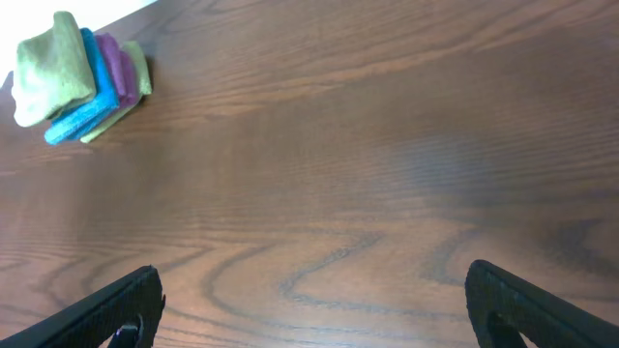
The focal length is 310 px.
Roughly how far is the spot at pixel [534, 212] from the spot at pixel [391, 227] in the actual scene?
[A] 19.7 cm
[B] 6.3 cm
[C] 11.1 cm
[C] 11.1 cm
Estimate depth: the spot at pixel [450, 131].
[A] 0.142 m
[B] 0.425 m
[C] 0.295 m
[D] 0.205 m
[C] 0.295 m
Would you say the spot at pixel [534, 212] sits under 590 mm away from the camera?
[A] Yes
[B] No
[A] Yes
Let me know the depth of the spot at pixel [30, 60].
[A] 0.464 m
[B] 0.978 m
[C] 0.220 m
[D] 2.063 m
[A] 0.464 m
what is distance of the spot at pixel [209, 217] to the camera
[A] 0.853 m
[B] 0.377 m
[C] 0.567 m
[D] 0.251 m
[B] 0.377 m
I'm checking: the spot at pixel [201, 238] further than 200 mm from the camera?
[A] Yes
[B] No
[A] Yes
